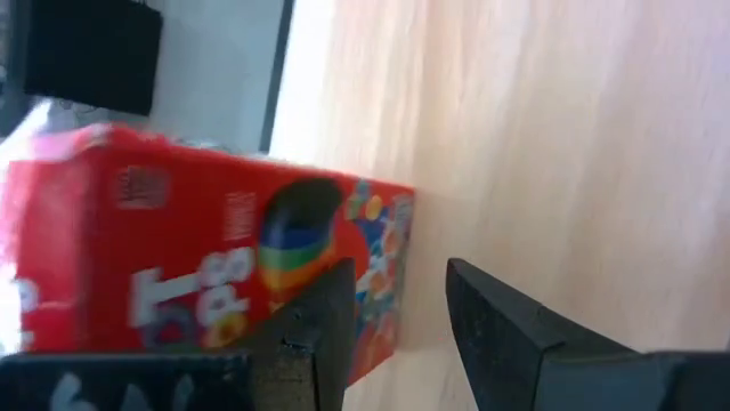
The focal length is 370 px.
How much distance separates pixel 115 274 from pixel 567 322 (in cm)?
7.9

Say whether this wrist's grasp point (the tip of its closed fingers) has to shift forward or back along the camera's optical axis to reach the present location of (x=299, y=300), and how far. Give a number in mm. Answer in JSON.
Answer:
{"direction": "back", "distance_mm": 34}

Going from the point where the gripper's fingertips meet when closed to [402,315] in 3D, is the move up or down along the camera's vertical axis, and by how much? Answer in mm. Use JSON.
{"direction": "down", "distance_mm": 27}

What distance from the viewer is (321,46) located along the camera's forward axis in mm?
183

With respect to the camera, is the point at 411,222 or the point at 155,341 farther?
the point at 411,222

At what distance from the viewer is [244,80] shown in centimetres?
164.7

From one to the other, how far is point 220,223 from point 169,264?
1.3cm

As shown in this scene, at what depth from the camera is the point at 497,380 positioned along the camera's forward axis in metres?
0.073

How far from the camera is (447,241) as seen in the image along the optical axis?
148mm

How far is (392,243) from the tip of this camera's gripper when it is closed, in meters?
0.034

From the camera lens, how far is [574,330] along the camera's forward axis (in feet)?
0.209

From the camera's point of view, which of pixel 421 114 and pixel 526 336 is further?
pixel 421 114

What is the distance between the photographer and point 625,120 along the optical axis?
116 mm

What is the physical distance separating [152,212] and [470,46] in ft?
0.419

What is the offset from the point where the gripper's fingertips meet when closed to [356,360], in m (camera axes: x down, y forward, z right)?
(0.033, 0.018, -0.014)

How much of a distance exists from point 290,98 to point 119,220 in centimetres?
14.6

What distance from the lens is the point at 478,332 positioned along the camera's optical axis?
82 mm

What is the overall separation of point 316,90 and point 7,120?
2355 millimetres

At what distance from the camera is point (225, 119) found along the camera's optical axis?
5.644ft

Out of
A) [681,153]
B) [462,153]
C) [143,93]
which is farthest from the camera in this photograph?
[143,93]

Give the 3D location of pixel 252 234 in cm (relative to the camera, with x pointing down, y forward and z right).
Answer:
(0.6, 8.4, -2.6)

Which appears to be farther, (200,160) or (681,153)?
(681,153)

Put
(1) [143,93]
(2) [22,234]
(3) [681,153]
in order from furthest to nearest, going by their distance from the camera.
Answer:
(1) [143,93] > (3) [681,153] > (2) [22,234]

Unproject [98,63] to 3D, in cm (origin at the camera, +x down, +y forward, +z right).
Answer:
(-72.2, 181.0, -133.6)

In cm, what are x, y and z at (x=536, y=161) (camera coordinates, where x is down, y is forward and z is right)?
(-1.7, 13.1, 6.0)

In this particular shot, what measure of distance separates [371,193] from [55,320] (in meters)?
0.087

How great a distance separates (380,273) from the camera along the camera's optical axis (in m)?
0.137
